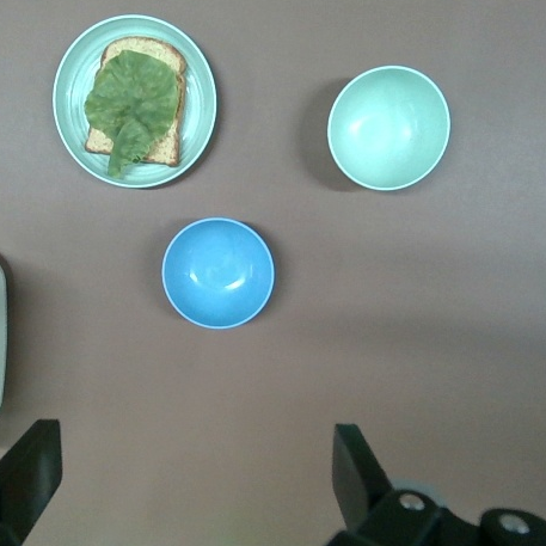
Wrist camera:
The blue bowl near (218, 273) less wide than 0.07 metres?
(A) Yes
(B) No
(B) No
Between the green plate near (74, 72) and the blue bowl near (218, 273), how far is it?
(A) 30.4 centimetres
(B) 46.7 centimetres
(A) 30.4 centimetres
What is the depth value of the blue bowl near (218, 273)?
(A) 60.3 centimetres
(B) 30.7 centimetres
(A) 60.3 centimetres
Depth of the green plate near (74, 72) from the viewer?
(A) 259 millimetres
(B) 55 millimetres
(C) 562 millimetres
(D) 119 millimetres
(C) 562 millimetres
